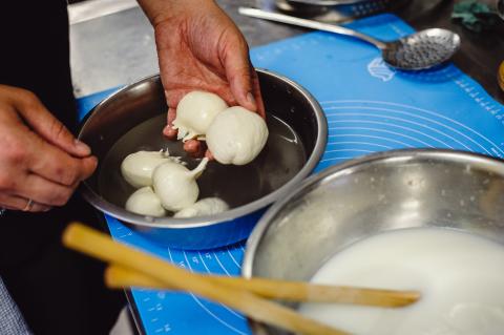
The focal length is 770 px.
What's the grasp width for the wooden chopstick @ (278,289)? (Unit: inches) Reply in plain English.
=> The width across the wooden chopstick @ (278,289) works out to 0.6 inches.
Planning a pinch grasp: is the white cheese ball @ (236,135) narrower than the 1 inch finger gap?
=> Nope
How much distance lies between the white cheese ball @ (236,135) and the metal utensil @ (392,51), point to point? (Unit: inches) Reply in plain English.
=> The distance separating the white cheese ball @ (236,135) and the metal utensil @ (392,51) is roughly 12.3 inches.
Verify: width of the stainless steel bowl @ (148,135) > 7 inches?
=> Yep
Seen from the camera, which is farther off, the wooden chopstick @ (278,289) or the stainless steel bowl @ (148,135)? Reply in plain English.
=> Depth comparison of the wooden chopstick @ (278,289) and the stainless steel bowl @ (148,135): the farther is the stainless steel bowl.
How distant is the stainless steel bowl @ (148,135) from the wooden chopstick @ (278,289)? (Unit: inches) Reply in plain English.
=> A straight line from the wooden chopstick @ (278,289) to the stainless steel bowl @ (148,135) would be 14.2 inches long.
